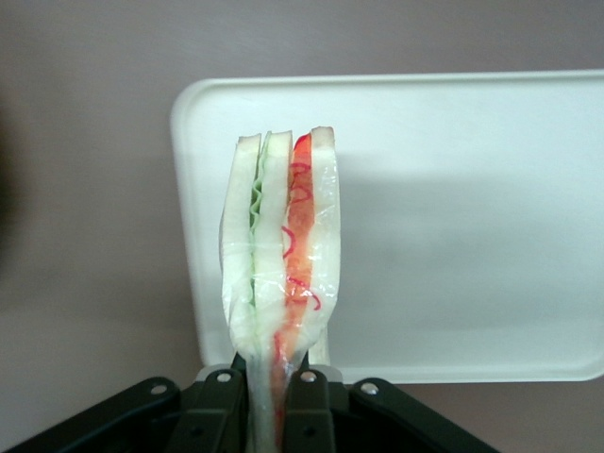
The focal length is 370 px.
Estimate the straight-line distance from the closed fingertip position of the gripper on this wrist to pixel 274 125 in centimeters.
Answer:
17.7

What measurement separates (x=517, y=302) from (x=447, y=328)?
0.212 ft

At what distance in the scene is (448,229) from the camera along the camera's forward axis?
11.91 inches

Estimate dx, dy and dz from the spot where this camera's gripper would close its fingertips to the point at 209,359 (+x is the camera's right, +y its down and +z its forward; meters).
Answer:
(-0.077, 0.066, 0.176)

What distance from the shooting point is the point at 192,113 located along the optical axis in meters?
0.28

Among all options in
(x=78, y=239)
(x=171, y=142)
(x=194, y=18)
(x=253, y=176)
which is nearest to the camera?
(x=253, y=176)

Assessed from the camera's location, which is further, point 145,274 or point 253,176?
point 145,274

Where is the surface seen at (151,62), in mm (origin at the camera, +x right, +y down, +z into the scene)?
(-113, -125, 269)

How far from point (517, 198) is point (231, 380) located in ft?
0.90

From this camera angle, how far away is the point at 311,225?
0.15 metres

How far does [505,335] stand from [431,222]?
13.3 centimetres

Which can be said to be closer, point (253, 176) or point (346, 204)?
point (253, 176)

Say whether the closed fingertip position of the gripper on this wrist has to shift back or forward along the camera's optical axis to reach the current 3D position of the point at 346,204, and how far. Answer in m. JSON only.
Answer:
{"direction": "forward", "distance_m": 0.134}

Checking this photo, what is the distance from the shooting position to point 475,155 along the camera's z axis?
284 millimetres

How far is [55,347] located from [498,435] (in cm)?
44.4

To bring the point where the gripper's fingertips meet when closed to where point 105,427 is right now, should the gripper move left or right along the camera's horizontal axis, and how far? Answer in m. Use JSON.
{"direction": "left", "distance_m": 0.039}

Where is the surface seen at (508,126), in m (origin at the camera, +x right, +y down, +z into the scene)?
(0.156, -0.080, 0.278)

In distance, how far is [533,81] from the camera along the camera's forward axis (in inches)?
10.56

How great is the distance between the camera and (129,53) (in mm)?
267

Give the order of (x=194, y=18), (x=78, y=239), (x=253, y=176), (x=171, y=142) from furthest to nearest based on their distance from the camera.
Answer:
(x=78, y=239) → (x=171, y=142) → (x=194, y=18) → (x=253, y=176)

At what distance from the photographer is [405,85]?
27.0cm

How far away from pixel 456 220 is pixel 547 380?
0.19m

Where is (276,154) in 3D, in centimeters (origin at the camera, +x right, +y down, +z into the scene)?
(-1.3, -3.6, 17.0)

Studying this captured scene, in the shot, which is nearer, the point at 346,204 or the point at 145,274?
the point at 346,204

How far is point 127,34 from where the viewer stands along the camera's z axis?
26.4 centimetres

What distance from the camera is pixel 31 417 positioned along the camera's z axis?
37.0cm

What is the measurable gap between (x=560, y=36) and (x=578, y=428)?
36.2cm
